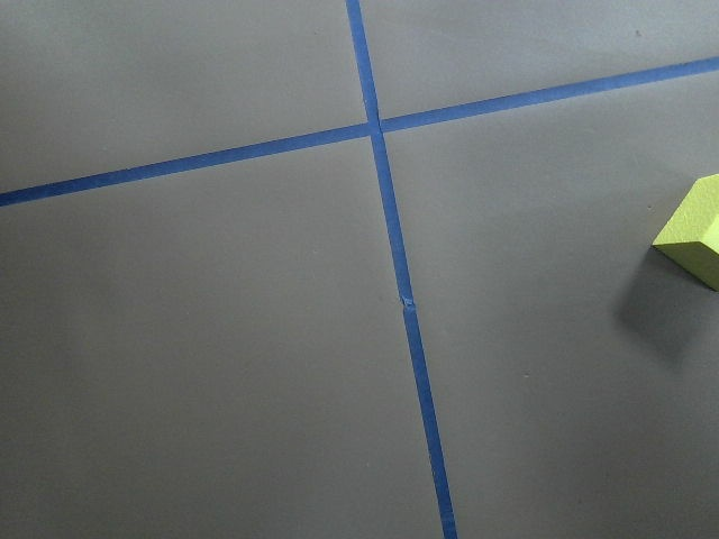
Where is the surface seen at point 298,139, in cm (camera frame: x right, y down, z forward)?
(-4.7, -10.0, 39.5)

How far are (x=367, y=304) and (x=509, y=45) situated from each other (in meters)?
0.221

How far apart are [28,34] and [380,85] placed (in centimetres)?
27.4

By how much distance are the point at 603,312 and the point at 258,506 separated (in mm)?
298

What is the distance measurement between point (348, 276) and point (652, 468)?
269mm

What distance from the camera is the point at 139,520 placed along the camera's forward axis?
1.313 ft

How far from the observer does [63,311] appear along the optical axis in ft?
1.315

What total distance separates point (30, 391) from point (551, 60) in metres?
0.469

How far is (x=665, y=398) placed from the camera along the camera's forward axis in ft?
1.275

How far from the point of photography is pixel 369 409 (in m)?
0.395

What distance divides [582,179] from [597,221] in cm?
3.4

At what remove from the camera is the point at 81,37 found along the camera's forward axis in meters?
0.399

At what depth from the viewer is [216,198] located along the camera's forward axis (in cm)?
39.7

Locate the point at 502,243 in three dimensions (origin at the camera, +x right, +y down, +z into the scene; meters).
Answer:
(0.107, -0.022, 0.391)

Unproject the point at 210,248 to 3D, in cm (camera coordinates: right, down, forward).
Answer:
(-11.4, -1.8, 39.7)

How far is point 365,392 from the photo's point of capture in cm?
39.5

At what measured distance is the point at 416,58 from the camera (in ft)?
1.286

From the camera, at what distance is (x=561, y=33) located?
0.388 metres
